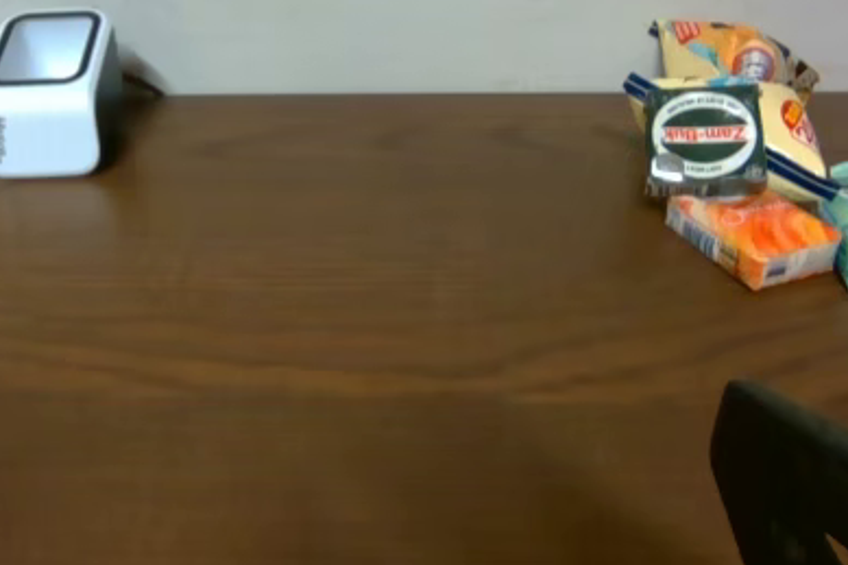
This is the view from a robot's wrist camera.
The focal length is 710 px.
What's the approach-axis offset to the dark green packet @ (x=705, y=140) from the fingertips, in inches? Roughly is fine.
13 in
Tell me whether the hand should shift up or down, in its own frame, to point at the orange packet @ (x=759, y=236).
down
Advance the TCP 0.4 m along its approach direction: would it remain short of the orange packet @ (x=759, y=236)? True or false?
false
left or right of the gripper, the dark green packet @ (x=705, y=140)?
right
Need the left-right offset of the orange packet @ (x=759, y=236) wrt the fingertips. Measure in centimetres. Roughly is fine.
22 cm right
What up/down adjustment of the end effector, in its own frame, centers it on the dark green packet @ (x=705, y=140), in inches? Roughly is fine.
3 in down
